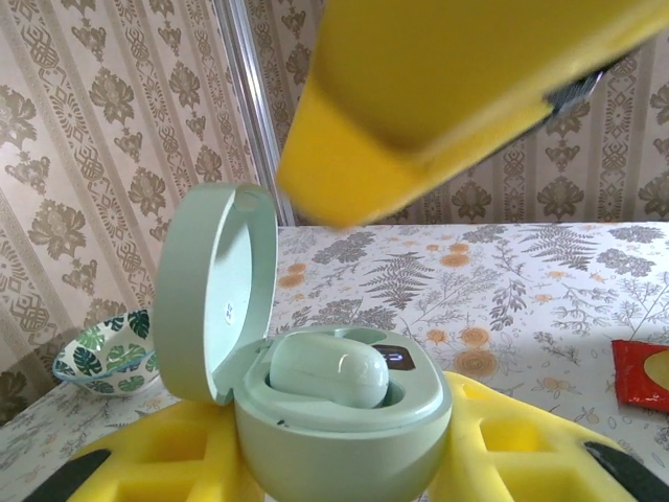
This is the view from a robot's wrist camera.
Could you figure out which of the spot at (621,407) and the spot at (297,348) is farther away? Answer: spot at (621,407)
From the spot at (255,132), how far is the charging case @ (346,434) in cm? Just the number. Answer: 80.9
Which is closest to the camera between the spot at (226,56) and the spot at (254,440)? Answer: spot at (254,440)
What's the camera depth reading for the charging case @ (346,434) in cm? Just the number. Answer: 5.7
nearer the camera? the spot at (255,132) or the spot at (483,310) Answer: spot at (483,310)
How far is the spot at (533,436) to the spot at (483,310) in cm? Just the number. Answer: 41.4
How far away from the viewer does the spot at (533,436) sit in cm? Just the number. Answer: 6.6
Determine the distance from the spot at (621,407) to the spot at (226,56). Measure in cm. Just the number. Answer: 77.6
